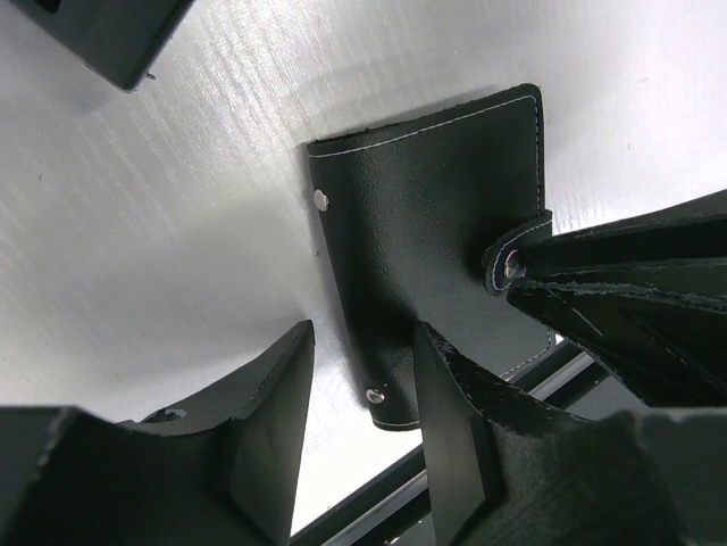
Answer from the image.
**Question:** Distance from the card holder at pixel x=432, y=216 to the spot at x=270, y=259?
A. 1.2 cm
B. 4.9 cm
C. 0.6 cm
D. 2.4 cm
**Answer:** B

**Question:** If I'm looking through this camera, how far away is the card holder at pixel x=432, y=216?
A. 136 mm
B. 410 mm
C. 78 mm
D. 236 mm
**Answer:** A

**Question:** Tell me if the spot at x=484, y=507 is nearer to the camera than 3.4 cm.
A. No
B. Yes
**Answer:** A

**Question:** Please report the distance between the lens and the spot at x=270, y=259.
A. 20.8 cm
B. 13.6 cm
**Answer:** B

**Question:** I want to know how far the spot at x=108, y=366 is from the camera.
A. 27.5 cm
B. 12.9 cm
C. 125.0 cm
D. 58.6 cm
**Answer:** B

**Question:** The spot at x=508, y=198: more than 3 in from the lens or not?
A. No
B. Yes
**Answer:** B

